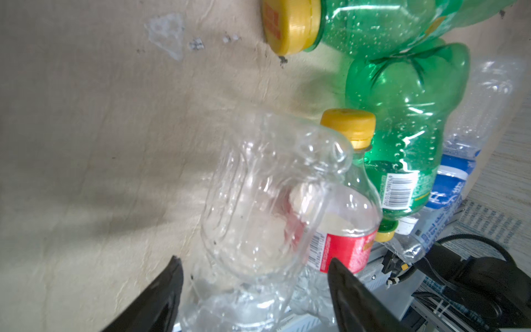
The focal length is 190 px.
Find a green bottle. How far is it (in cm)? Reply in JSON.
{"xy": [369, 29], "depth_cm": 8.7}
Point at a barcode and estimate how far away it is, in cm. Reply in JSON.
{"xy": [401, 183], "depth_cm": 12.5}
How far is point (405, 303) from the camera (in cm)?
59.5
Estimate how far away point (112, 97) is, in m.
0.082
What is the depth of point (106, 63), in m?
0.077
